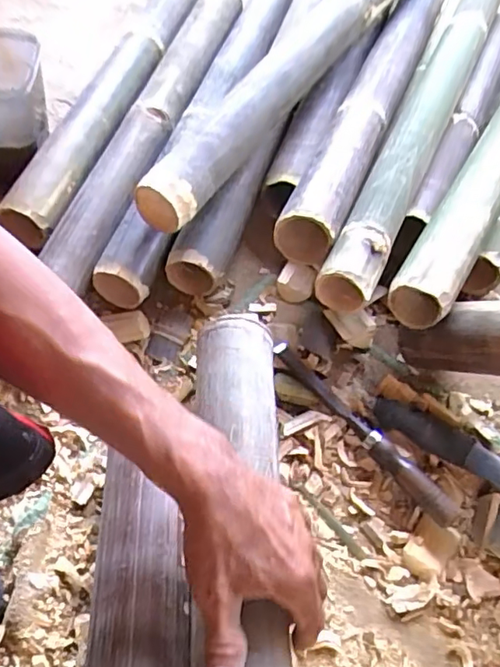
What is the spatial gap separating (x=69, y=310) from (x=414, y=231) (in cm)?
41.3

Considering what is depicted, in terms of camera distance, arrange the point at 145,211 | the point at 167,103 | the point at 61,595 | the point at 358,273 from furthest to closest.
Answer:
the point at 167,103
the point at 145,211
the point at 358,273
the point at 61,595

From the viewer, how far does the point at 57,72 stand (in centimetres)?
80.6

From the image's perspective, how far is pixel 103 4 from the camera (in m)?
0.859

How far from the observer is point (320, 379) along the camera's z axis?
0.590 metres

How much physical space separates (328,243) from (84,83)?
16.47 inches

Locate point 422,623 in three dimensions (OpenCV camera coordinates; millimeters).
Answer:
(153, 257, 482)

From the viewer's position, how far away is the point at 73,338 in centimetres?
33.5

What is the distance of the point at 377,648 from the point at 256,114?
0.535m

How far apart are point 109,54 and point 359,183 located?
0.400 m

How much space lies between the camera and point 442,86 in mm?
722

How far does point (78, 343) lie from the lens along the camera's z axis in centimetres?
33.5

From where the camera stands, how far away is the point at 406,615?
48.4 centimetres

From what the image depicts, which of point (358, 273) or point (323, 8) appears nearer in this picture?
point (358, 273)

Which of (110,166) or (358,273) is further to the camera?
(110,166)

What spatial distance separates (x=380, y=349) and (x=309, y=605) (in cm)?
32.6

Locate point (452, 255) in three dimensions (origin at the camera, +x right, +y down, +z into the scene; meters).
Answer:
(0.191, -0.072, 0.554)

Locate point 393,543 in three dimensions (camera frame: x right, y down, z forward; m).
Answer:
(0.133, 0.196, 0.514)

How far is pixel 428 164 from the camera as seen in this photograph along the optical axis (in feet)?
2.164

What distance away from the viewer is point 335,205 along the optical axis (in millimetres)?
581

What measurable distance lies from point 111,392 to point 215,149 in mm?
333

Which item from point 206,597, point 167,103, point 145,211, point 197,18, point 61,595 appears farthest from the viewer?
point 197,18
